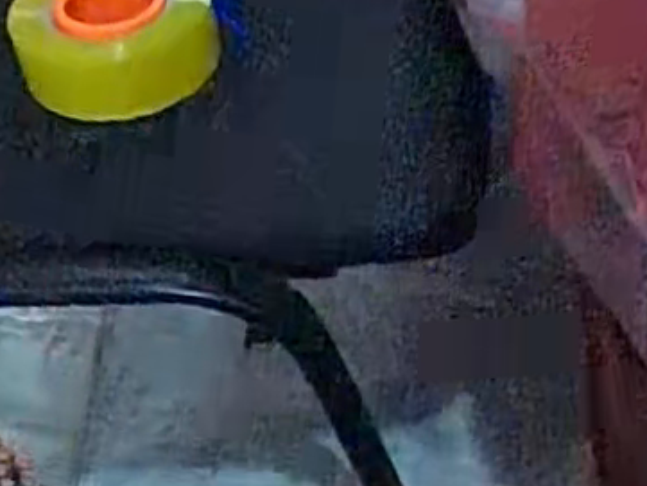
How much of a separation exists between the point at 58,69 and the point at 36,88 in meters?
0.028

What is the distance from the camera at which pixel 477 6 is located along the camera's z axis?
0.553 meters

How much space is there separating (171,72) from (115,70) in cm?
3.6

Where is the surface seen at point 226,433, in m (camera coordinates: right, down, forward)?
(-0.096, 0.188, 1.107)

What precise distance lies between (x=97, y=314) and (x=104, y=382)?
0.237 feet

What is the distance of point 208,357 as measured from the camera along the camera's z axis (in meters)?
1.074

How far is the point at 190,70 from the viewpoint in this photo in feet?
2.271

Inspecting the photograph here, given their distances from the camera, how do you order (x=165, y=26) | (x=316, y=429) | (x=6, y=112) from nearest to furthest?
(x=165, y=26) < (x=6, y=112) < (x=316, y=429)

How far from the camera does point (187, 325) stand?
3.484 feet

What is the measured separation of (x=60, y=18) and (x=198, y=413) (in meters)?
0.507

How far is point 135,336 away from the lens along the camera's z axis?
109.4 centimetres

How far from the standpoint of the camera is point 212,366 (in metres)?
1.077

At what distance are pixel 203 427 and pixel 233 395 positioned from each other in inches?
2.05

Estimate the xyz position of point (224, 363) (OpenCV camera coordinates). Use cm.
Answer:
(-9.4, 11.5, 107.3)

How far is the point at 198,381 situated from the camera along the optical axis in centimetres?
108.8

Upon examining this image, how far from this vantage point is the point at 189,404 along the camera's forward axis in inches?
43.37

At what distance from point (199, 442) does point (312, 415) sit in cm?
13.1

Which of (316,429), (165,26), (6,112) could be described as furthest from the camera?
(316,429)

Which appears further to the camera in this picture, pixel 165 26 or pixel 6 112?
pixel 6 112

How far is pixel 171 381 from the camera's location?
109.8 centimetres

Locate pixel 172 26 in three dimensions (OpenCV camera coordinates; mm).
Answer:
(-95, -136, 704)
